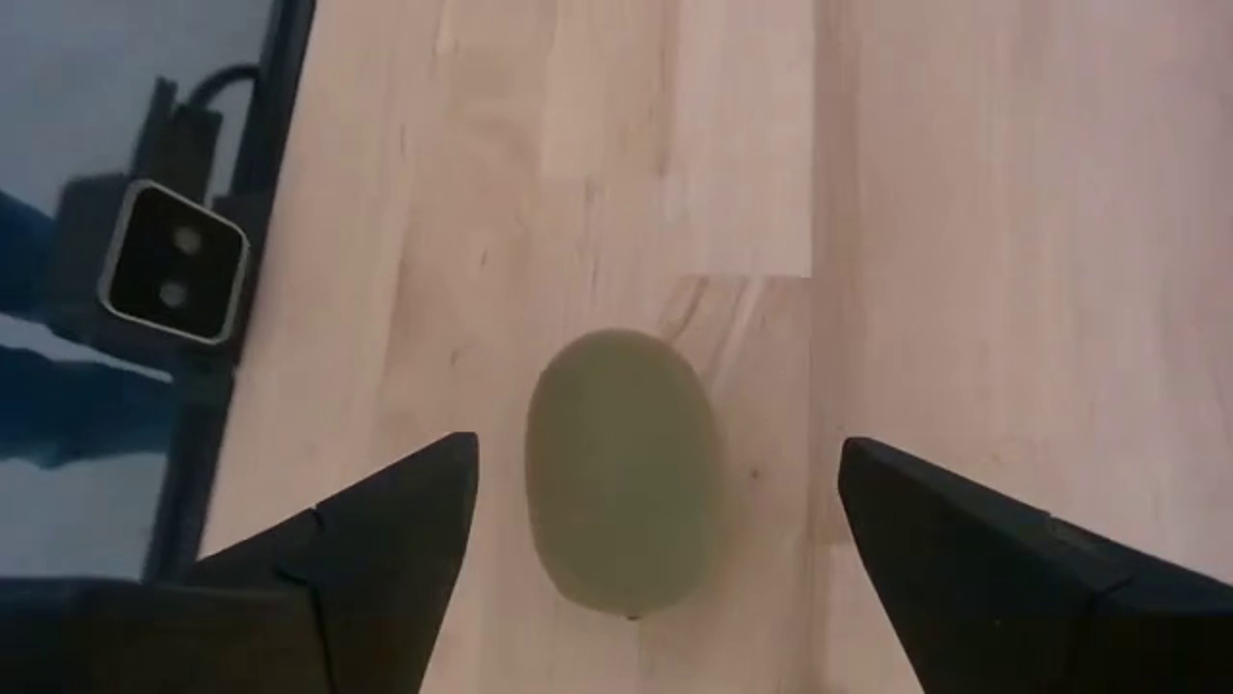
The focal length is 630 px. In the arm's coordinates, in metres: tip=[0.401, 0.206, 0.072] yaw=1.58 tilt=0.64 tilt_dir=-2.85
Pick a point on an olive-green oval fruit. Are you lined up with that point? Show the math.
Olive-green oval fruit: at (621, 473)
Spot straight below the gripper: (690, 472)
Error right in the image ≈ -0.016 m
Error up in the image ≈ 0.000 m
Image right, in the arm's axes = (cos(yaw), sin(yaw)) = (cos(1.58), sin(1.58)) = (-0.009, 1.000)
Image up, in the arm's axes = (-sin(yaw), cos(yaw)) = (-1.000, -0.009)
Move = error right * image right + error up * image up = -0.016 * (-0.009, 1.000) + 0.000 * (-1.000, -0.009) = (0.000, -0.016) m
Target = tip + move = (0.401, 0.206) + (0.000, -0.016) = (0.401, 0.190) m
Distance to move = sqrt(0.000^2 + (-0.016)^2) = 0.016 m
Lined up (within 0.02 m)? 0.016 < 0.02, so yes
